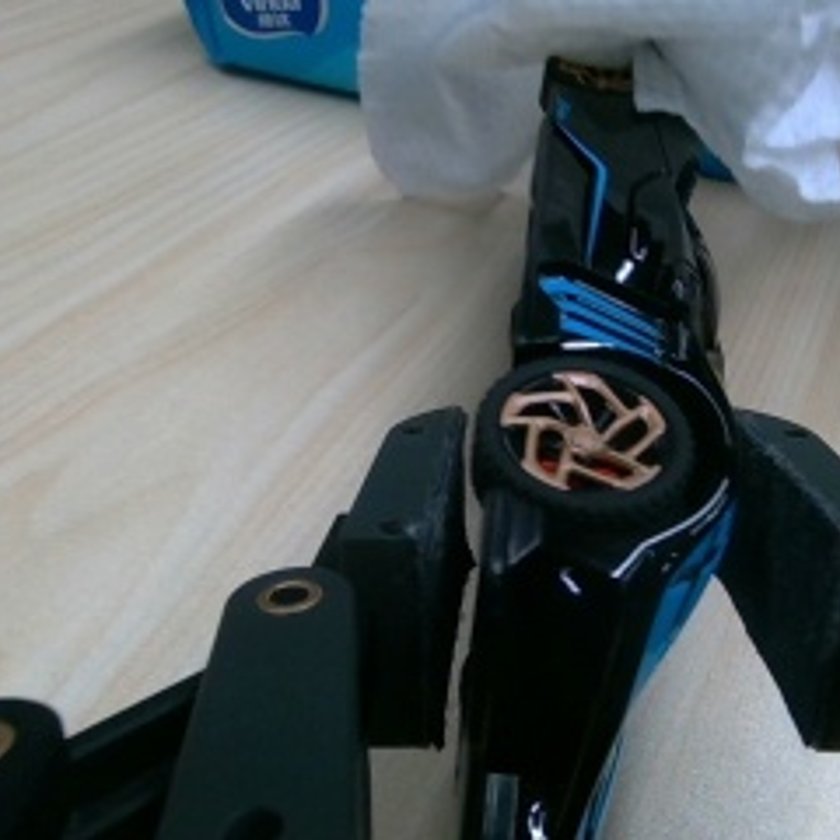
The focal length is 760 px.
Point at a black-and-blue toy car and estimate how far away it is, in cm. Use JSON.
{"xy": [607, 351], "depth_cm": 9.3}
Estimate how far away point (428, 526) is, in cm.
7.5
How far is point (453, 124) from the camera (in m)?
0.163
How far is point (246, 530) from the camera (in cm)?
13.8
